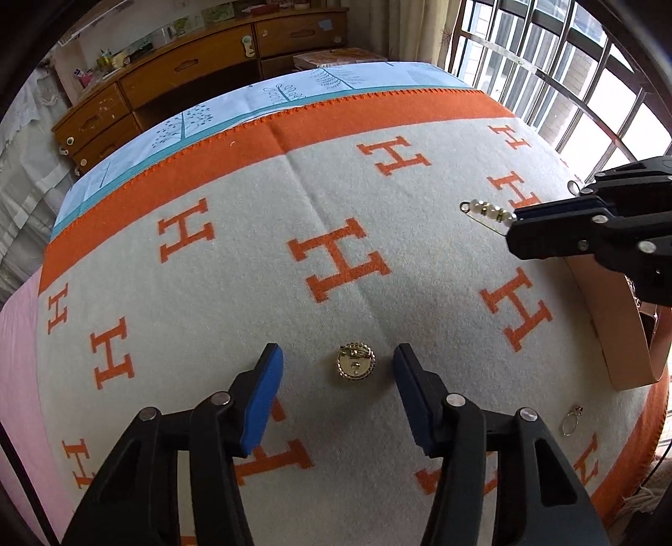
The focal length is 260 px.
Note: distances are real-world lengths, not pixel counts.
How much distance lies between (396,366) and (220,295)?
0.10m

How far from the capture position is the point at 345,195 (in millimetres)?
168

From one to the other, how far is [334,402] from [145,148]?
343mm

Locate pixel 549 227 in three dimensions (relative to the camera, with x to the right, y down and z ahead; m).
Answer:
(0.091, -0.024, 0.080)

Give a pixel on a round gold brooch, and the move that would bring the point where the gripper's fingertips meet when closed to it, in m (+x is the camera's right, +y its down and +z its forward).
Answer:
[356,366], offset (0.011, 0.005, -0.010)

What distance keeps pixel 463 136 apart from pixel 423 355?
21.8 centimetres

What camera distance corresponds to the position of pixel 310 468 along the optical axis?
10.3 centimetres

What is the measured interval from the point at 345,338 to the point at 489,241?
0.12m

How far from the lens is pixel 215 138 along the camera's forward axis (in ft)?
0.68

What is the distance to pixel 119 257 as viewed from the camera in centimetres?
15.5

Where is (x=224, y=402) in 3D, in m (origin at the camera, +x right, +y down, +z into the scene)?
(-0.036, 0.039, 0.073)

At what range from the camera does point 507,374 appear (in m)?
0.12

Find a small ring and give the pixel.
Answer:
(570,422)

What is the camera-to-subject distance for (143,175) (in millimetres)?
195

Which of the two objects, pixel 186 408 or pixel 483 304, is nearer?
pixel 186 408

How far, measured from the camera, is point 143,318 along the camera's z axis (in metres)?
0.13

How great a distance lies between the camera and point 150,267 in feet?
0.49

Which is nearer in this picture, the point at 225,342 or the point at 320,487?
the point at 320,487

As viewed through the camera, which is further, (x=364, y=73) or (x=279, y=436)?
(x=364, y=73)
